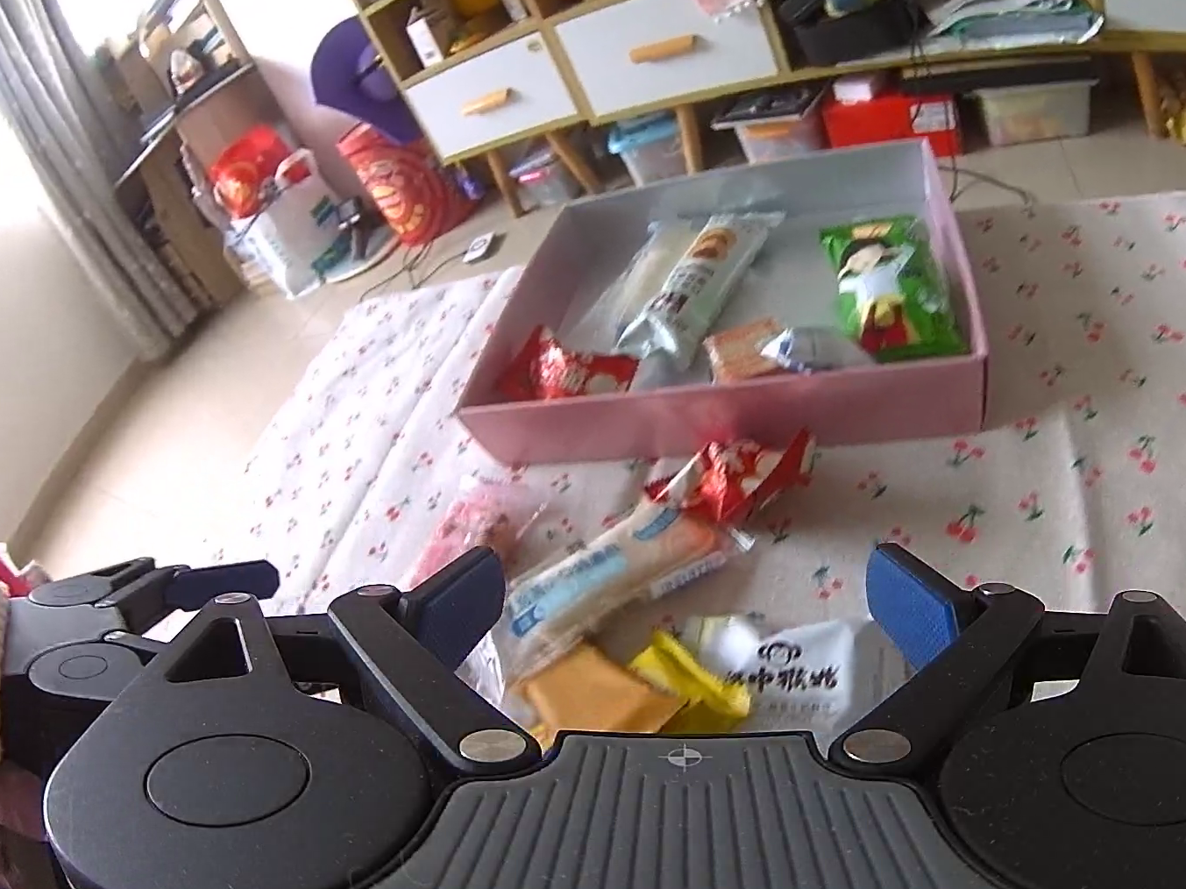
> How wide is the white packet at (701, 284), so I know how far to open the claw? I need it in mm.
~34 mm
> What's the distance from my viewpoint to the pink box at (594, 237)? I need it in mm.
~447 mm
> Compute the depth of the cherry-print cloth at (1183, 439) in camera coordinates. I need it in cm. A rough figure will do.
~22 cm
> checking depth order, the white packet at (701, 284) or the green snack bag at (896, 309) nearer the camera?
The green snack bag
